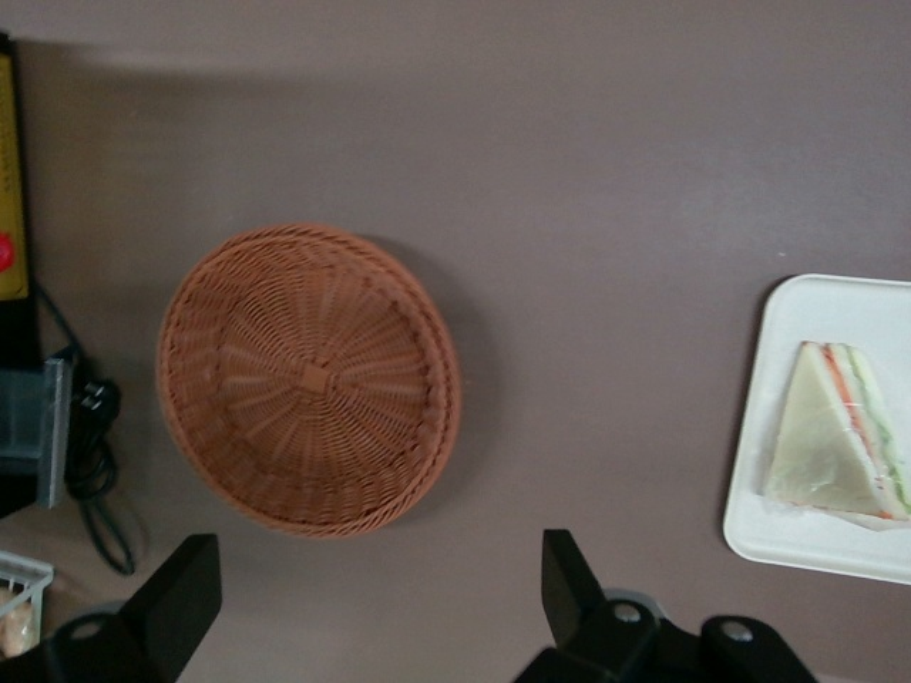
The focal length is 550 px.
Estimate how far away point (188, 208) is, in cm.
54.5
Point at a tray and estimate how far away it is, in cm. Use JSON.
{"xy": [797, 534], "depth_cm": 50.6}
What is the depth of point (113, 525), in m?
0.622
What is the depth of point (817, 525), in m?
0.502
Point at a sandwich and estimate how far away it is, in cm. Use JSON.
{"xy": [843, 447], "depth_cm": 48.2}
